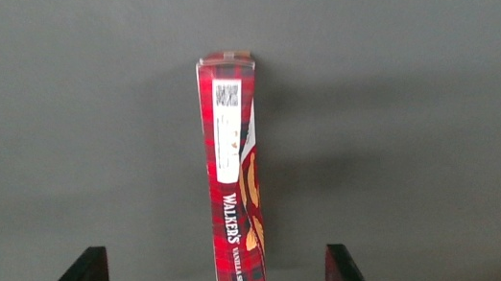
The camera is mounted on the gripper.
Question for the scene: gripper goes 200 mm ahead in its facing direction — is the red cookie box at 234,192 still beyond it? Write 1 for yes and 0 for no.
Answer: 0
